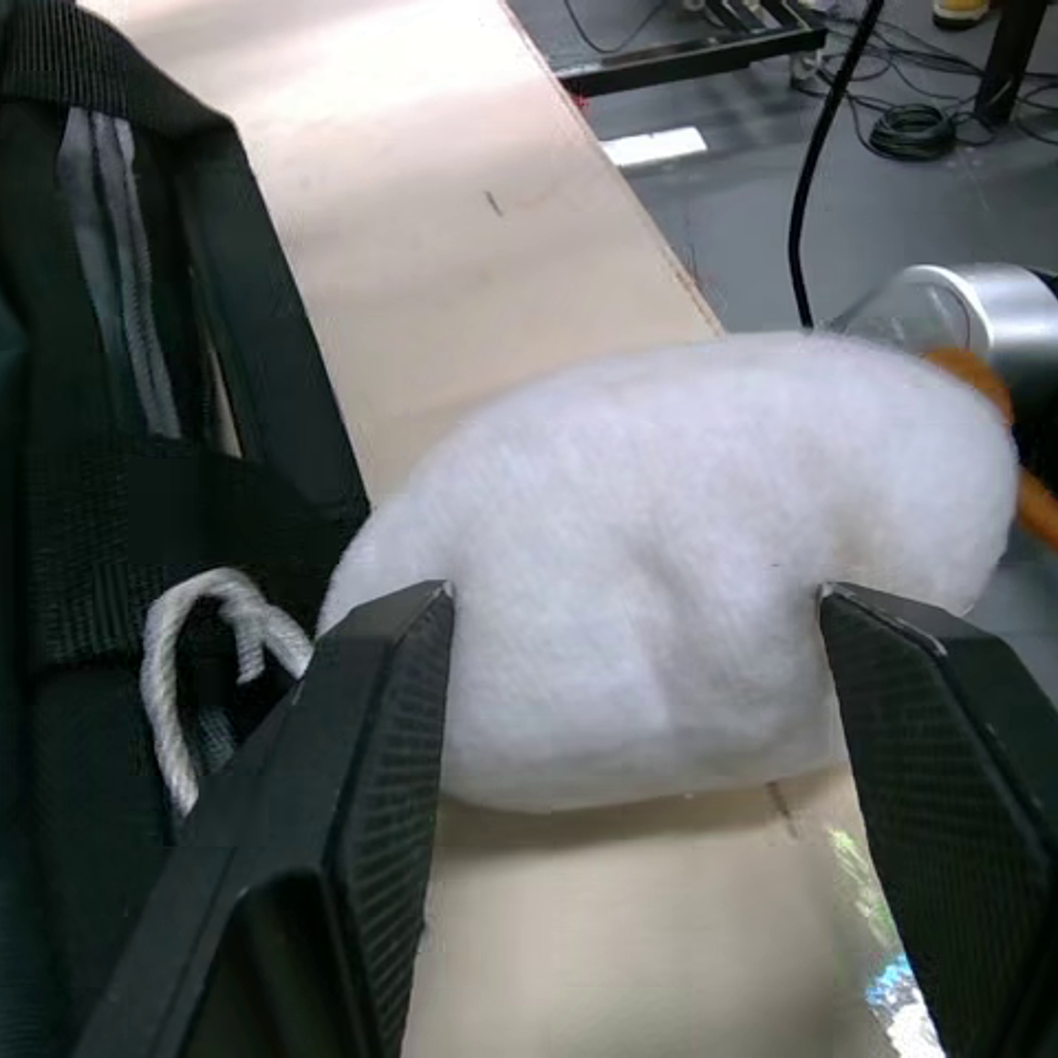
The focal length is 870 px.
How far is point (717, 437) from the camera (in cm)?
10.1
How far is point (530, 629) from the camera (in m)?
0.099
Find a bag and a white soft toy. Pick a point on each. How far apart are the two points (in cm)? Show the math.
Bag: at (93, 417), depth ≈ 12.1 cm
White soft toy: at (635, 523), depth ≈ 9.8 cm
Difference across the image ≈ 7.5 cm
Depth difference = 12.1 − 9.8 = 2.3 cm
Distance = √(difference across the image² + depth difference²) = √(7.5² + 2.3²) = 7.8 cm
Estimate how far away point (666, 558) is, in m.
0.098
